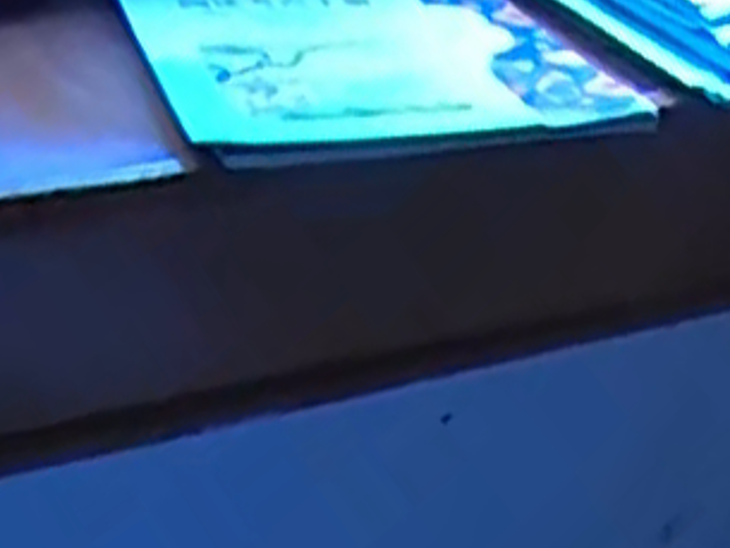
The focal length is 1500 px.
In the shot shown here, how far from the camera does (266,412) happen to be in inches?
24.55

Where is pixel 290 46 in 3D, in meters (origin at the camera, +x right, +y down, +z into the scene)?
(-0.031, -0.097, 0.640)

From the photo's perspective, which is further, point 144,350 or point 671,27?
point 671,27

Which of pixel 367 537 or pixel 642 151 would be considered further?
pixel 367 537

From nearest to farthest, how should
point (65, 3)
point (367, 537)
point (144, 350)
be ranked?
point (144, 350), point (65, 3), point (367, 537)

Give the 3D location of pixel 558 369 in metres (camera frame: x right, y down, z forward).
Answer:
(0.090, 0.044, 0.696)

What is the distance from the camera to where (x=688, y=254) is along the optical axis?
2.234ft

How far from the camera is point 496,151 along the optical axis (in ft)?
1.930

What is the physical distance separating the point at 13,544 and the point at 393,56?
0.254 m

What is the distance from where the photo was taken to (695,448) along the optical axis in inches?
30.94

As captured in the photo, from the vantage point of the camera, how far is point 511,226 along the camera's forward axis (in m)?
0.612

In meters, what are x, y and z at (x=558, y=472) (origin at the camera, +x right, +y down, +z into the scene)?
(0.097, 0.099, 0.748)

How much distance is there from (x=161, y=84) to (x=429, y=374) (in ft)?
0.563

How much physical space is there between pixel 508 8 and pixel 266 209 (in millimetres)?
201

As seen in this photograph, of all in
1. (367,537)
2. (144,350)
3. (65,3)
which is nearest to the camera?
(144,350)

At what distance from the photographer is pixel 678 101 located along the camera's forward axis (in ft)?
2.050

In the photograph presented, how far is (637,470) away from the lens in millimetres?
776

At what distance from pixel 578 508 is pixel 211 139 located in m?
0.328

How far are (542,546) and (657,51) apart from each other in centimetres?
27.4

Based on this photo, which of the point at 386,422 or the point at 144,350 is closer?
the point at 144,350

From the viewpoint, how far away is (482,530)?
2.463 feet

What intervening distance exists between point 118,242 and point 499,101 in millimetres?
164

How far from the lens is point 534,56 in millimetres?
651
